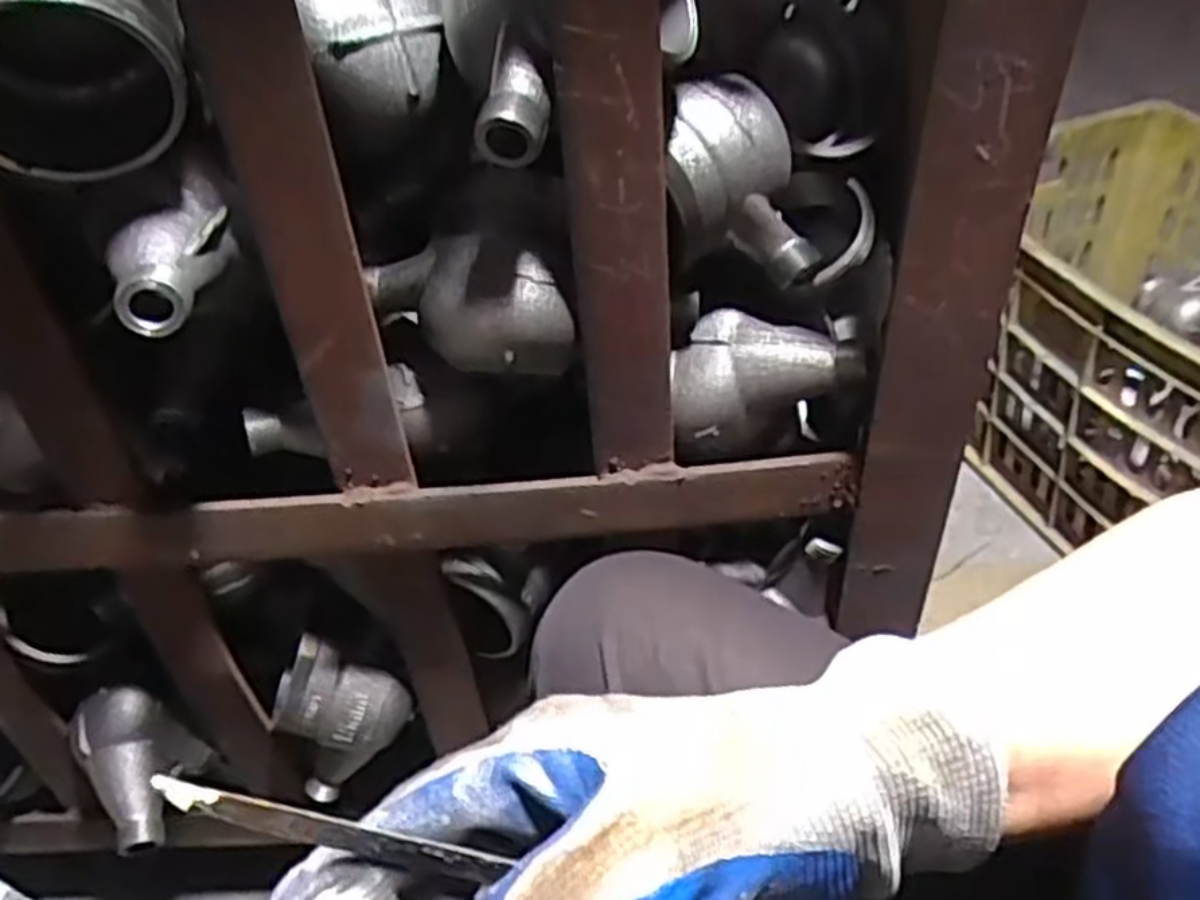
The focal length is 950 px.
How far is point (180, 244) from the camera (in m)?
0.348
